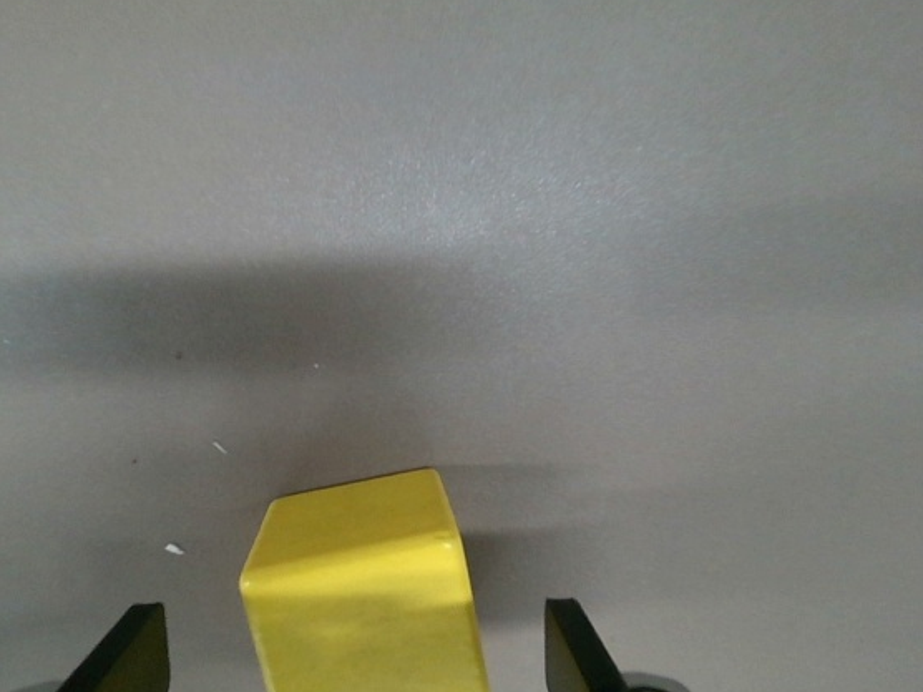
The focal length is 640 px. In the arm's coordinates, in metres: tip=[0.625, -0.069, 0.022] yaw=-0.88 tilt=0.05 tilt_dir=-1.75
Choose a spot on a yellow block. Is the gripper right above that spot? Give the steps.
Yellow block: pixel (362, 634)
Spot straight below the gripper: (356, 613)
Offset right in the picture ≈ 0.002 m
Offset up in the picture ≈ 0.004 m
Picture right, in the arm's axes = (cos(yaw), sin(yaw)) = (cos(-0.88), sin(-0.88)) = (0.637, -0.771)
Picture up, in the arm's axes = (-sin(yaw), cos(yaw)) = (0.771, 0.637)
Move = offset right × picture right + offset up × picture up = 0.002 × (0.637, -0.771) + 0.004 × (0.771, 0.637) = (0.004, 0.001) m
Target = tip + move = (0.625, -0.069) + (0.004, 0.001) = (0.629, -0.068) m
Distance to move = √(0.004² + 0.001²) = 0.004 m
Lined up (within 0.02 m)? 0.004 < 0.02, so yes
